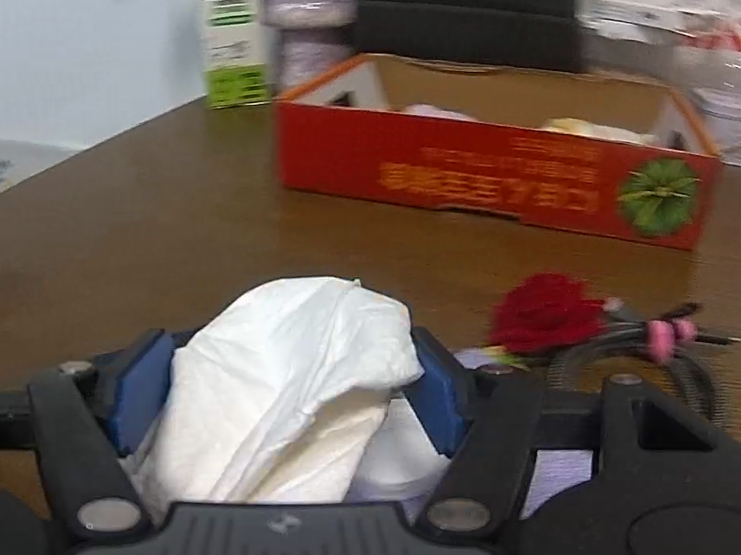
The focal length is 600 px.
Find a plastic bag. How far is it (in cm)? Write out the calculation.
Pixel: (283, 386)
Endpoints: (167, 401), (406, 383)
Span in pixels = sqrt((406 - 167)^2 + (401 - 383)^2) = 240 px
Actual span: about 4.7 cm
Distance = focal length * actual span / span in pixels = 600 * 4.7 / 240 = 11.8 cm
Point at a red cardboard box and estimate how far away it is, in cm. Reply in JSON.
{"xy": [345, 134], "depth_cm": 42.6}
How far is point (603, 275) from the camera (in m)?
0.328
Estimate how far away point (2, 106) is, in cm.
116.8
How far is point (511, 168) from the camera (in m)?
0.381
